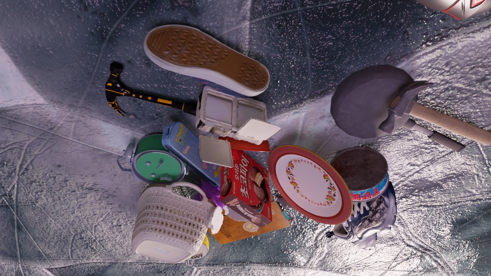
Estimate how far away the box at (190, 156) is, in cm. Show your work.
Opposite edges: (163, 128), (220, 173)
True size across the line of sight: about 16.4 cm
Size in pixels = sqrt((220 - 163)^2 + (173 - 128)^2) = 73 px
Focal length: about 350 px
Distance = focal length * true size / size in pixels = 350 * 16.4 / 73 = 78.6 cm
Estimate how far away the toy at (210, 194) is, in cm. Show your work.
Opposite edges: (196, 195), (224, 205)
True size across the line of sight: about 7.8 cm
Size in pixels = sqrt((224 - 196)^2 + (205 - 195)^2) = 30 px
Distance = focal length * true size / size in pixels = 350 * 7.8 / 30 = 91.0 cm
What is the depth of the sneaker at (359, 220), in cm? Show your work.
Opposite edges: (391, 183), (338, 237)
True size across the line of sight: about 20.7 cm
Size in pixels = sqrt((391 - 338)^2 + (237 - 183)^2) = 76 px
Distance = focal length * true size / size in pixels = 350 * 20.7 / 76 = 95.3 cm
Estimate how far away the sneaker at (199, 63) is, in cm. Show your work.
Opposite edges: (145, 36), (269, 78)
True size across the line of sight: about 24.5 cm
Size in pixels = sqrt((269 - 145)^2 + (78 - 36)^2) = 131 px
Distance = focal length * true size / size in pixels = 350 * 24.5 / 131 = 65.5 cm
